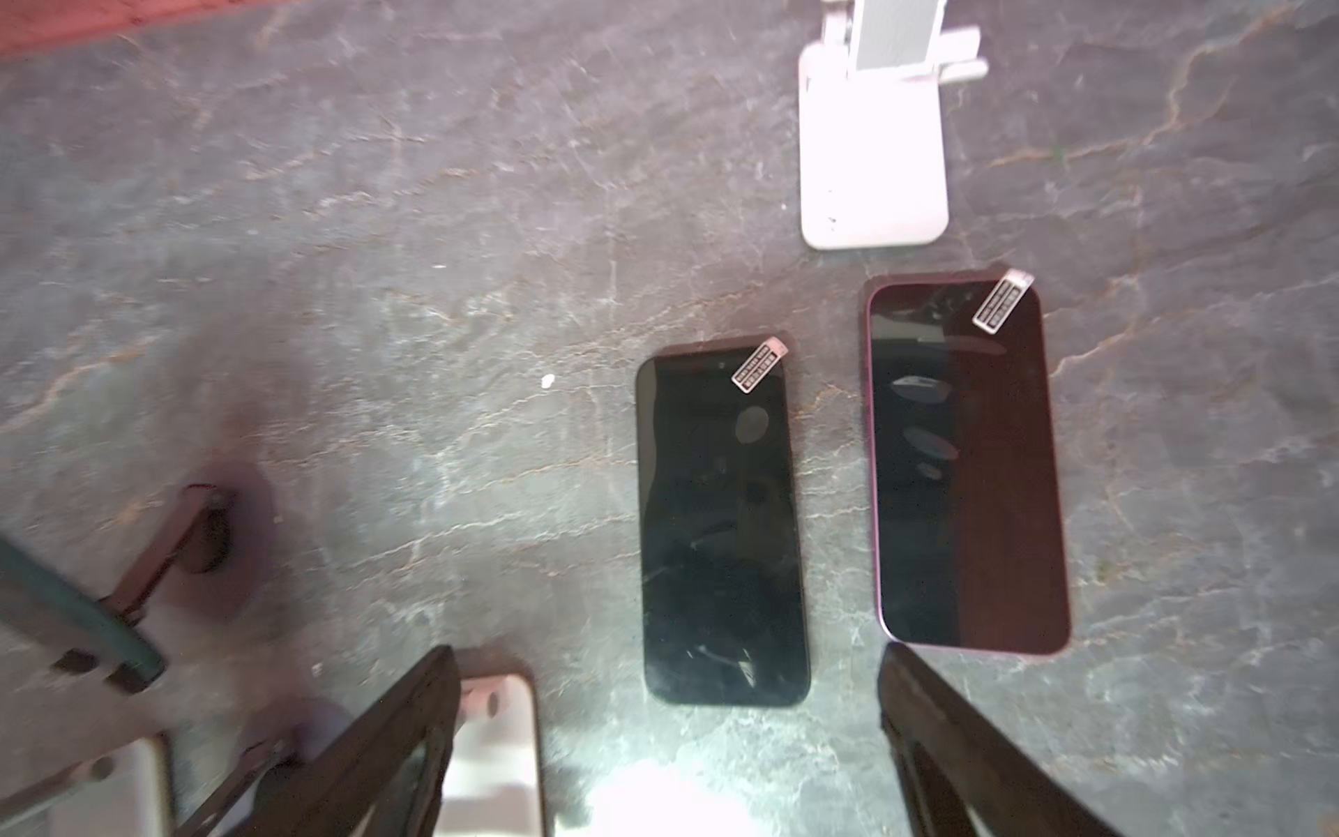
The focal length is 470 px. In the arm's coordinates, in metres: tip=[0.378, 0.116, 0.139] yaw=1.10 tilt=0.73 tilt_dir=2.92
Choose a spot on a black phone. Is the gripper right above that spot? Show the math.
Black phone: pixel (722, 591)
Going straight down, the gripper lands at: (714, 594)
Error right in the picture: about 0.003 m
Error up in the picture: about 0.001 m
Picture right, in the arm's axes = (cos(yaw), sin(yaw)) = (cos(1.10), sin(1.10)) = (0.454, 0.891)
Picture up, in the arm's axes = (-sin(yaw), cos(yaw)) = (-0.891, 0.454)
Move = error right * picture right + error up * picture up = 0.003 * (0.454, 0.891) + 0.001 * (-0.891, 0.454) = (0.000, 0.003) m
New position = tip + move = (0.378, 0.116) + (0.000, 0.003) = (0.378, 0.119) m
Distance to move = sqrt(0.000^2 + 0.003^2) = 0.003 m
Lined up (within 0.02 m)? 0.003 < 0.02, so yes
